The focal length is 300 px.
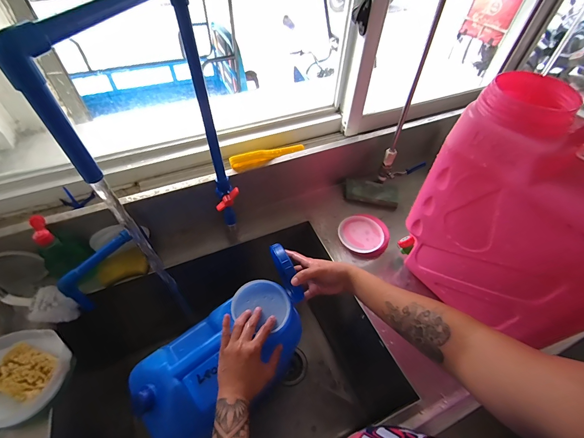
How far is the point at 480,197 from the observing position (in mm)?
460

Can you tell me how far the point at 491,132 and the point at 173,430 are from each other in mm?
671

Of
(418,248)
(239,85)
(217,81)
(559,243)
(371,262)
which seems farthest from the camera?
(217,81)

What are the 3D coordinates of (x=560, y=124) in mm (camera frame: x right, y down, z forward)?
(350, -123, 386)

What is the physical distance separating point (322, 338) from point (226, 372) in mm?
518

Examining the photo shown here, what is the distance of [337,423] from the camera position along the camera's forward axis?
2.668 ft

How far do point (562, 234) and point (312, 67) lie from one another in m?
2.368

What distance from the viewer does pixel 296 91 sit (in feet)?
5.550

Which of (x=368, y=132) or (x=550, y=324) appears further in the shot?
(x=368, y=132)

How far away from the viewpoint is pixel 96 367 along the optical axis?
0.747m

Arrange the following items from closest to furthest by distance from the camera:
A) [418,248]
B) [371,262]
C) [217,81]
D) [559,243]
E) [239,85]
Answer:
[559,243] → [418,248] → [371,262] → [239,85] → [217,81]

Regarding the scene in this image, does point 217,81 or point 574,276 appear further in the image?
point 217,81

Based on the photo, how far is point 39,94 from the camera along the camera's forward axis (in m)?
0.262

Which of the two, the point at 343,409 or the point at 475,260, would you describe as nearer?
the point at 475,260

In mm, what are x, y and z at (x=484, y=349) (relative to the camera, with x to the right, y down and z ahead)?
(233, 158, 360)

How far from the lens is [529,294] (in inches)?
17.80

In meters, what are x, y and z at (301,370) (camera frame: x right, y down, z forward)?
(0.028, 0.459, 0.899)

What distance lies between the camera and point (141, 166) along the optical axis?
690mm

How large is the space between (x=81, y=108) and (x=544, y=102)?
1145 millimetres

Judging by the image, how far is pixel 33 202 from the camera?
0.633 meters

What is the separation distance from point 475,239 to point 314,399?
627mm

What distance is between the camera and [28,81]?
0.253 meters

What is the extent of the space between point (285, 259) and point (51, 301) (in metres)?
0.465
